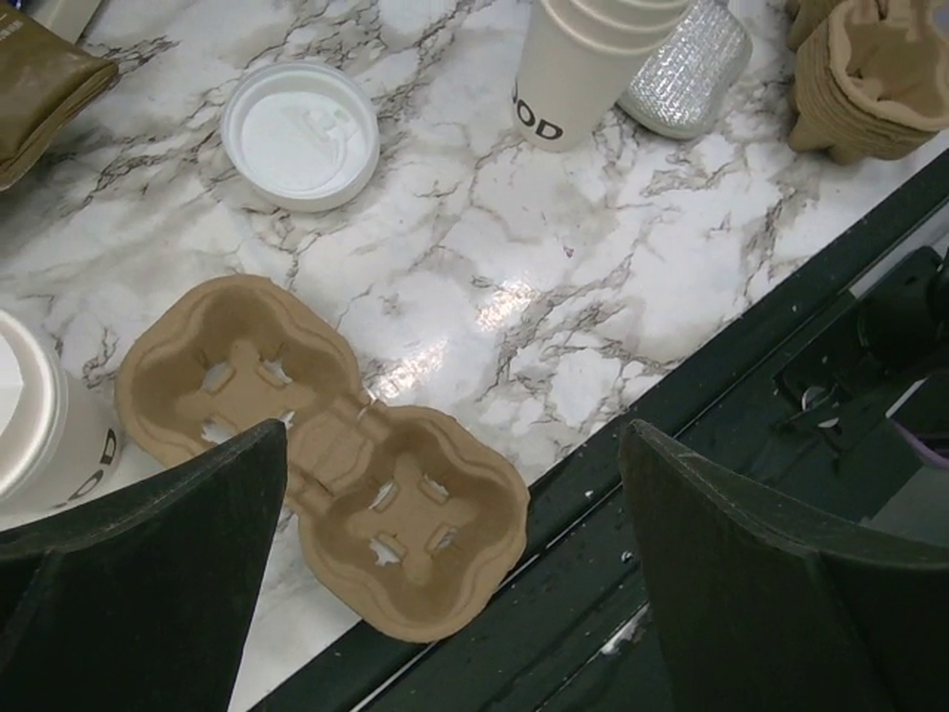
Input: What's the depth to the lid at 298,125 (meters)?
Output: 0.364
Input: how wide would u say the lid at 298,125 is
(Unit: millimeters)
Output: 96
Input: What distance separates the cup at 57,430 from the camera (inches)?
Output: 8.6
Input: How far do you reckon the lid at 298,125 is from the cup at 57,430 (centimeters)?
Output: 23.4
